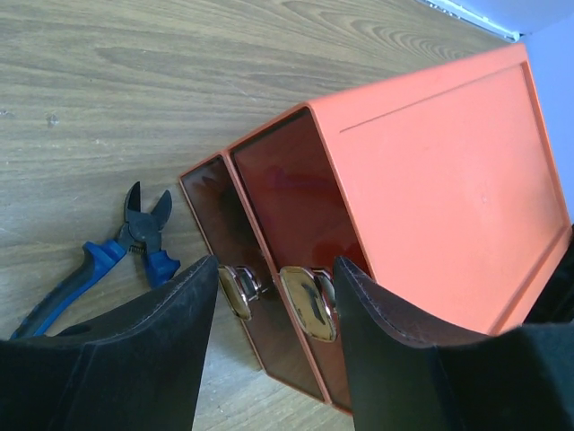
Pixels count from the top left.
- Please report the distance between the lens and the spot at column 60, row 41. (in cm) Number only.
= 21.1
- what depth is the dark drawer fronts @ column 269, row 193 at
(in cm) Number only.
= 15.9
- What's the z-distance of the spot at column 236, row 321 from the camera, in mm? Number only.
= 263
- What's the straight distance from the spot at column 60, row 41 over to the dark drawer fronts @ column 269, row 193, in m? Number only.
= 0.170
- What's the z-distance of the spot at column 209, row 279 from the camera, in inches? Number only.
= 5.2
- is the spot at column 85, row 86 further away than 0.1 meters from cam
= Yes.
